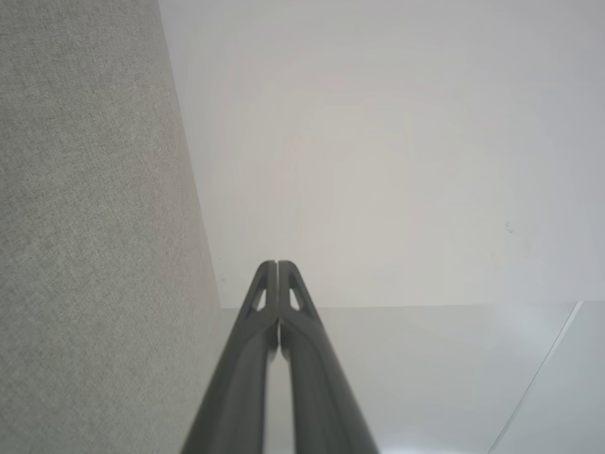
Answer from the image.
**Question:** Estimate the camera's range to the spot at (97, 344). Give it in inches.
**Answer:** The depth is 7.9in.

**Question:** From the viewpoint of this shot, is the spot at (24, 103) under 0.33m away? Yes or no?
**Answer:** yes

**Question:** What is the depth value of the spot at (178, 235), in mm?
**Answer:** Somewhere near 343mm.

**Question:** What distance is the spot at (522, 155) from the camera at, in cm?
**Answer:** About 55.5cm.

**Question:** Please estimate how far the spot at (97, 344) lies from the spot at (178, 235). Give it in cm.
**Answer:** Estimated: 15.8cm.

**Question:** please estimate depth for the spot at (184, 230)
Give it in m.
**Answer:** It's roughly 0.366m from the lens.

